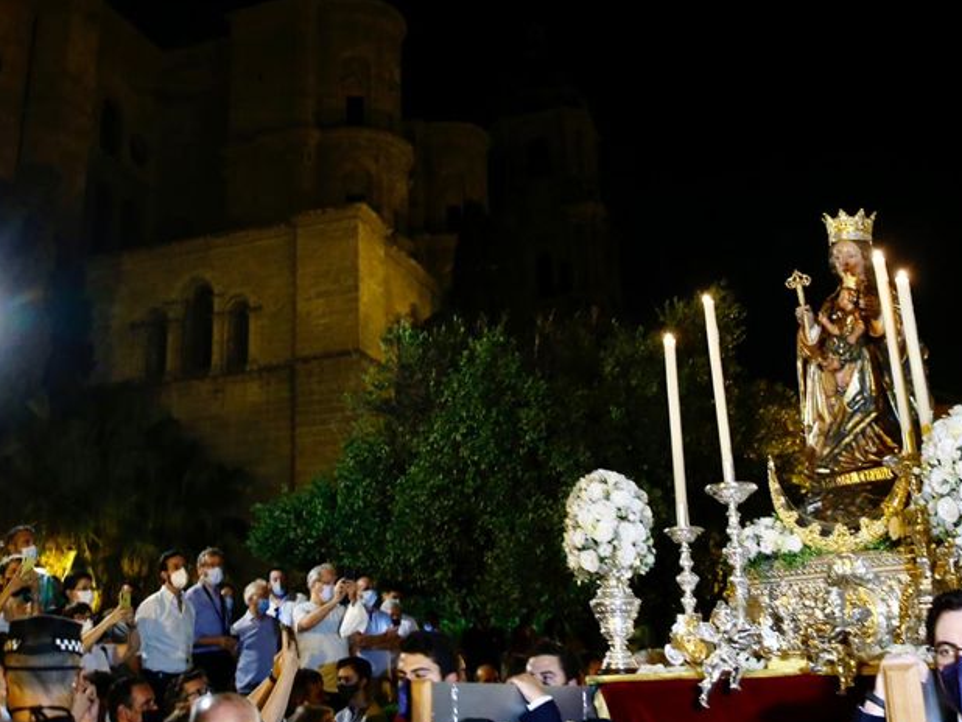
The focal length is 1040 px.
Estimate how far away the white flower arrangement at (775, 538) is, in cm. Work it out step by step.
Edges: (740, 541), (802, 541)
True size ≈ 35.8 cm
Size in the image = 802 − 740 = 62 px
Depth = focal length × true size ÷ size in the image = 1040 × 35.8 ÷ 62 = 600.5 cm
